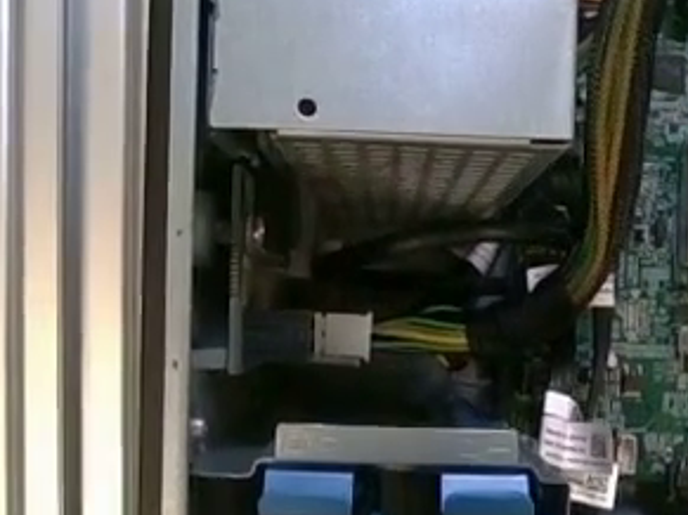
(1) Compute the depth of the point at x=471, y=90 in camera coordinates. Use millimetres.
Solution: About 162 millimetres from the camera.
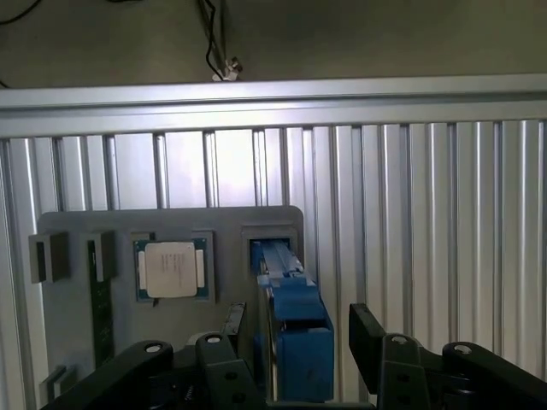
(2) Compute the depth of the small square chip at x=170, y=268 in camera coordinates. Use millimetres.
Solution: About 249 millimetres from the camera.
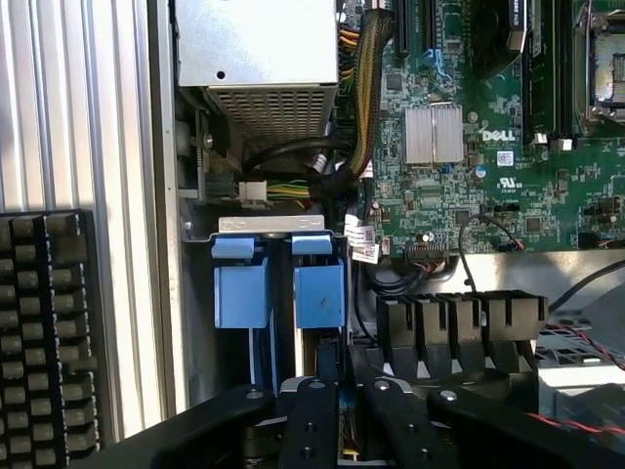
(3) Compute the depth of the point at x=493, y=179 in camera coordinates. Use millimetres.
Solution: About 304 millimetres from the camera.
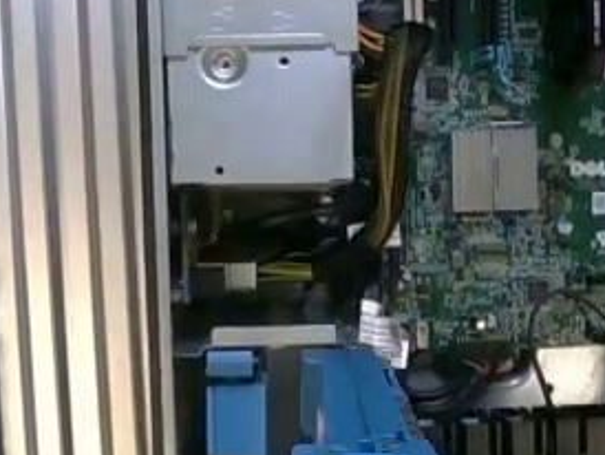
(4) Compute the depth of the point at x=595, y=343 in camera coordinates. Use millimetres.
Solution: About 455 millimetres from the camera.
